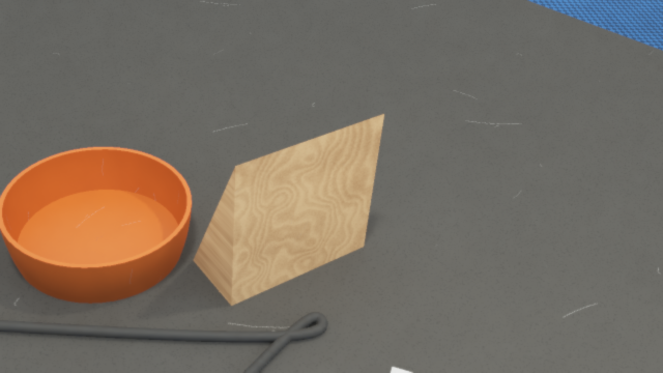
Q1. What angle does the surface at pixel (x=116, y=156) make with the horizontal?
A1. 86 degrees

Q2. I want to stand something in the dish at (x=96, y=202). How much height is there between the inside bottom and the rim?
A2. 0.029 metres

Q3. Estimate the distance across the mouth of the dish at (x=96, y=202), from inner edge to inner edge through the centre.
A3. 0.106 metres

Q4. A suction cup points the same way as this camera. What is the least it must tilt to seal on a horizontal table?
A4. 52 degrees

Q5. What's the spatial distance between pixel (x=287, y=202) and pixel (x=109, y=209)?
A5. 0.137 metres

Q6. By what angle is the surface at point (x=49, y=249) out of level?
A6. 0 degrees

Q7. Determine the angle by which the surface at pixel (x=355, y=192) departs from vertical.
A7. 0 degrees

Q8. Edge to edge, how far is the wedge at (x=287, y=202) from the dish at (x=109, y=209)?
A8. 0.008 metres

